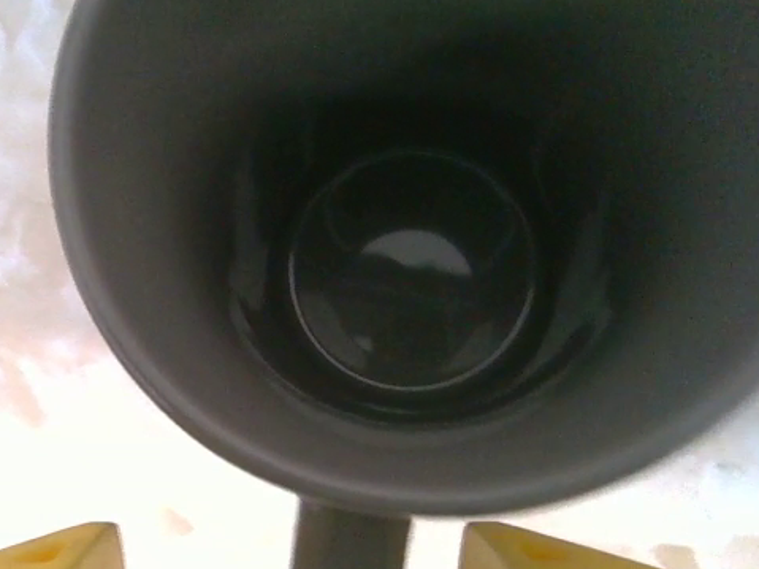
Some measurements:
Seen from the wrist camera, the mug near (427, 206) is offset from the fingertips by 0.04 meters to the right.
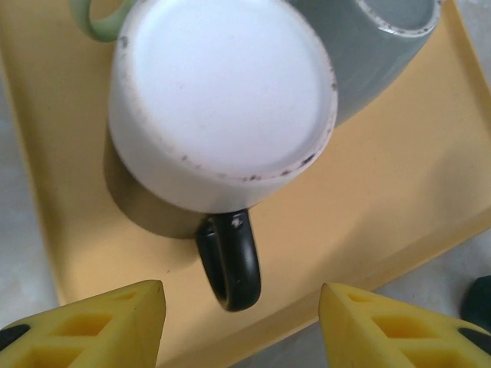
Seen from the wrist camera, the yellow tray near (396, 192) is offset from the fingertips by 0.12 meters to the right.
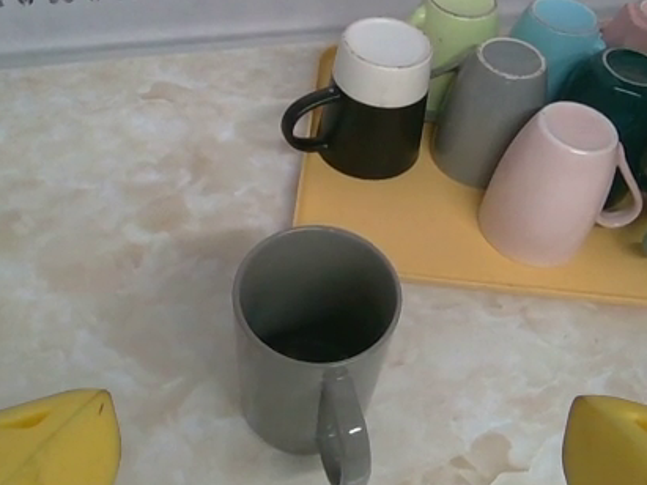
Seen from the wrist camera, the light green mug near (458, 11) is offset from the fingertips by 0.09 meters to the right.
